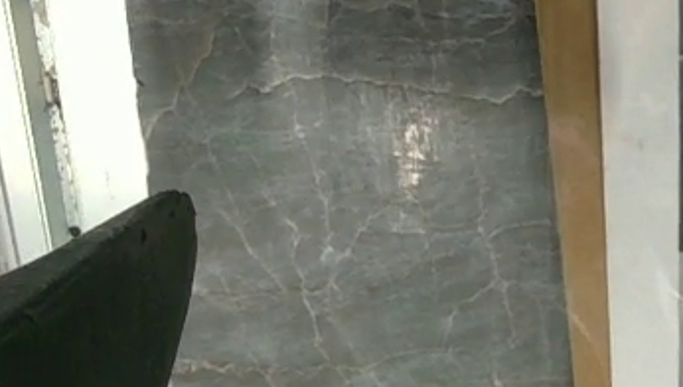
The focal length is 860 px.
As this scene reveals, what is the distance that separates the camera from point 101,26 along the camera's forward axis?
0.18 meters

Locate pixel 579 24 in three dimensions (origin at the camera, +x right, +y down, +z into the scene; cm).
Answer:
(4.7, -3.3, 16.2)

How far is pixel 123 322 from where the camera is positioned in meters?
0.12

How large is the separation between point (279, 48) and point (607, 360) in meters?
0.10

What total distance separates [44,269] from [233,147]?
3.25 inches

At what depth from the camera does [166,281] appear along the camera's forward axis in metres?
0.14

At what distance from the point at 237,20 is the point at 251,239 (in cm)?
5.3

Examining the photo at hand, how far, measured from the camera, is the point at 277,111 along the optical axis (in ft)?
0.60

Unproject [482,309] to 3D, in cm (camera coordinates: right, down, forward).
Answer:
(3.4, 2.7, 20.3)

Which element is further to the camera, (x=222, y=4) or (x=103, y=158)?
(x=103, y=158)

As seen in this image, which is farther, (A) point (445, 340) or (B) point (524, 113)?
(A) point (445, 340)

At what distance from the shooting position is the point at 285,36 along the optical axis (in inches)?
6.92

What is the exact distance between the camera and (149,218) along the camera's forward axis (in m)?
0.13

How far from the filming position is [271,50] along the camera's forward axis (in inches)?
6.99

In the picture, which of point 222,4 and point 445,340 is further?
point 445,340

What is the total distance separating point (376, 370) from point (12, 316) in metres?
0.13

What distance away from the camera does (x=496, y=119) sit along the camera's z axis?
0.18 m

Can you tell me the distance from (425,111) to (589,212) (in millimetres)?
42

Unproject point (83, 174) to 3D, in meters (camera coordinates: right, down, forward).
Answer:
(-0.059, -0.005, 0.208)

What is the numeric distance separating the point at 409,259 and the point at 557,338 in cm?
4.1

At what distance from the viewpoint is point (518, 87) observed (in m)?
0.17
